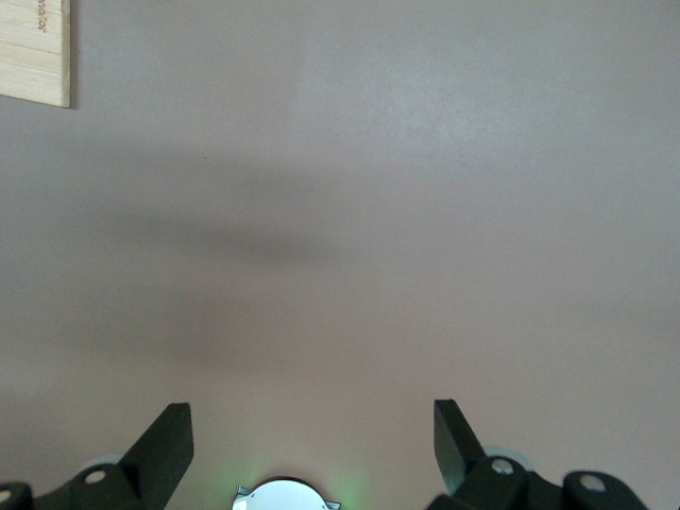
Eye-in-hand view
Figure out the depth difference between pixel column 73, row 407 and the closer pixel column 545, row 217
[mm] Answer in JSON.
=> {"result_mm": 108}
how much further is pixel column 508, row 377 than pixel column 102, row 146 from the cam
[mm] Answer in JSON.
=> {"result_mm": 88}
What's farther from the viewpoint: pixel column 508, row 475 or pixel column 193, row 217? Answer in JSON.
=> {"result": "pixel column 193, row 217"}
